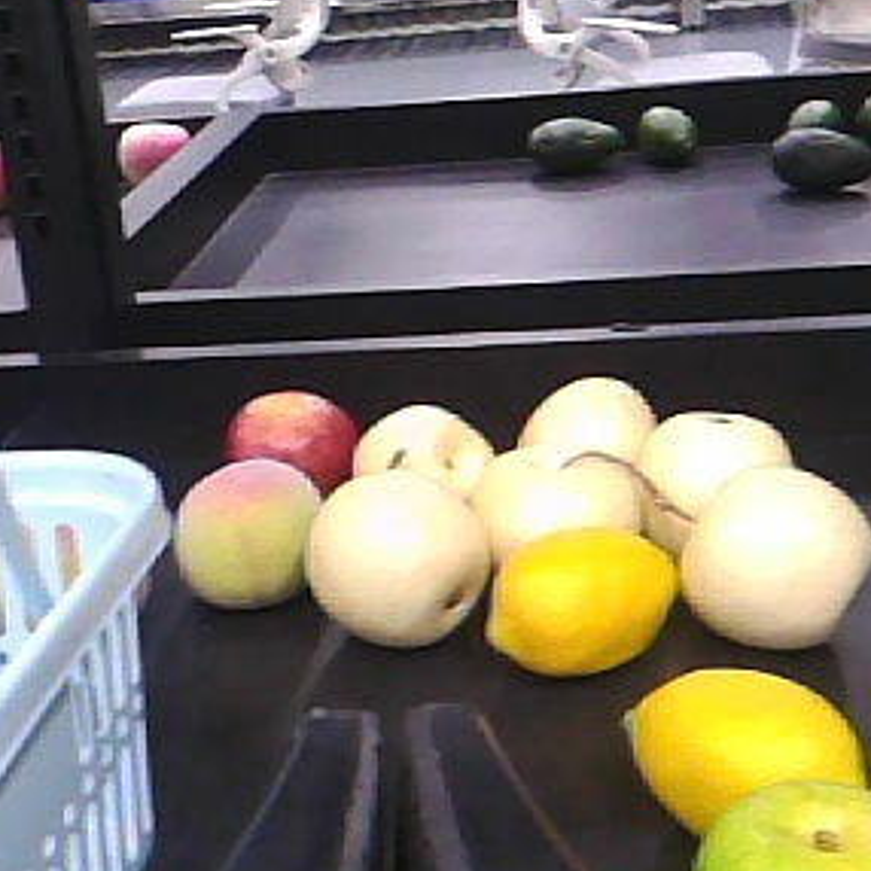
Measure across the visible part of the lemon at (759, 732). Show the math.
Physical span ≈ 7.5 cm
Opposite edges: (637, 769), (835, 709)
Span in the image = √((835 − 637)² + (769 − 709)²) = 207 px
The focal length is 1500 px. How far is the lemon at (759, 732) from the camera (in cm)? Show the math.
Distance = focal length × physical span ÷ span in the image = 1500 × 7.5 ÷ 207 = 54.3 cm
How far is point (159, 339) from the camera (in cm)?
103.7
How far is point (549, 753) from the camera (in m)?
0.621
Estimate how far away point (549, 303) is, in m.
0.994
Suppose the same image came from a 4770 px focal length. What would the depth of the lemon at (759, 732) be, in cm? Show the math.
Distance = focal length × physical span ÷ span in the image = 4770 × 7.5 ÷ 207 = 172.8 cm
